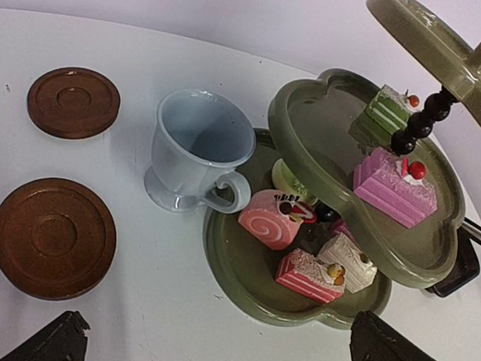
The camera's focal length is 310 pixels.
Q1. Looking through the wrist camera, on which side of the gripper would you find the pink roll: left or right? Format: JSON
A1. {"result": "right"}

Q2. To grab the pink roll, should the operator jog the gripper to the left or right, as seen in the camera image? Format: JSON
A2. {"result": "right"}

